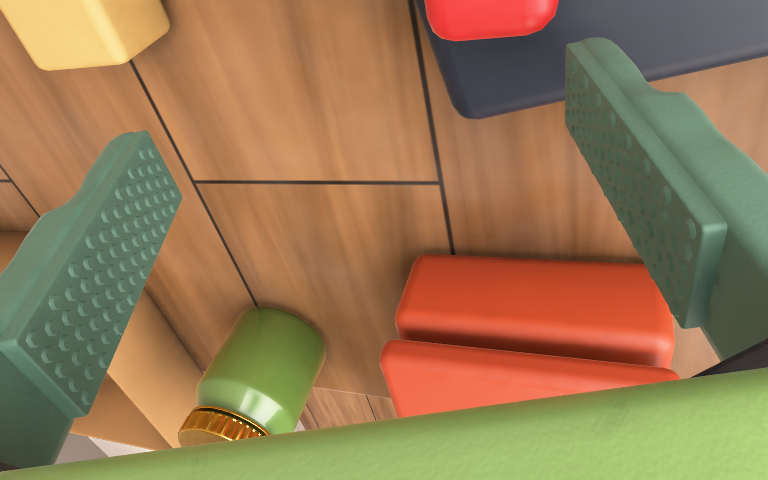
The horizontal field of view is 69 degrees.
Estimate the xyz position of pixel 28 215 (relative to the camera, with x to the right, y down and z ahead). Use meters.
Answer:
(-0.239, -0.016, 0.376)

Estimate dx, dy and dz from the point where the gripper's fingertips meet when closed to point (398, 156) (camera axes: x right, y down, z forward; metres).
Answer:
(0.013, -0.009, 0.112)

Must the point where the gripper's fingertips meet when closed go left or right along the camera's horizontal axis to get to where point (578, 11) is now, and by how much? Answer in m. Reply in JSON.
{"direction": "right", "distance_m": 0.057}

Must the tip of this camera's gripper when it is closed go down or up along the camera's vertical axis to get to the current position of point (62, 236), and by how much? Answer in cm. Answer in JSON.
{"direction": "down", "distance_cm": 2.8}

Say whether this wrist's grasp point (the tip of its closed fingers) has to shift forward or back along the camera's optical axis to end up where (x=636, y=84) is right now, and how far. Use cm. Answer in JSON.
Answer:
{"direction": "back", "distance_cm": 3.4}

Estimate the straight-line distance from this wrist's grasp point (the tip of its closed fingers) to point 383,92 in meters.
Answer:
0.10

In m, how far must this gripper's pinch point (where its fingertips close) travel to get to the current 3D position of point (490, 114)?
0.05

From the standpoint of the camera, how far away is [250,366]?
32.9 cm

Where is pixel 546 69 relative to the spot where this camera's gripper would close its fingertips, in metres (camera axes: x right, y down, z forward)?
(0.053, -0.019, 0.014)

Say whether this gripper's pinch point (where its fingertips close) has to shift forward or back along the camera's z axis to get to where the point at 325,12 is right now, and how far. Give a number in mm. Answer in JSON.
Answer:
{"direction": "forward", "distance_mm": 75}

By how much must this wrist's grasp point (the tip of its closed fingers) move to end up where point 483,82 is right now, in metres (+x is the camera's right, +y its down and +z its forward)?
(0.036, -0.018, 0.022)

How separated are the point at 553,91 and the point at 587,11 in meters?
0.02

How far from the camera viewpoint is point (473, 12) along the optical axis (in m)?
0.13

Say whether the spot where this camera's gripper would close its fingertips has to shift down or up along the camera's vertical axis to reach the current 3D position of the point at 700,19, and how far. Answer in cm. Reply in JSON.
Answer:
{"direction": "up", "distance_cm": 2.6}

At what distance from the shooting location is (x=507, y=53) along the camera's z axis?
15.8 centimetres

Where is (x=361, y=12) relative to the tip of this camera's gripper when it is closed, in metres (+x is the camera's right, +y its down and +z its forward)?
(-0.002, -0.058, 0.071)

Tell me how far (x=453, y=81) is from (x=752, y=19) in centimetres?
7.6

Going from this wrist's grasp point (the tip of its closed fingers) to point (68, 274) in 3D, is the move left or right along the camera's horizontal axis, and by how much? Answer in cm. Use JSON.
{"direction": "left", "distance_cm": 5.2}

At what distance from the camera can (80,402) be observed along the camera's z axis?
3.98 inches

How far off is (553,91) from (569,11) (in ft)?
0.08
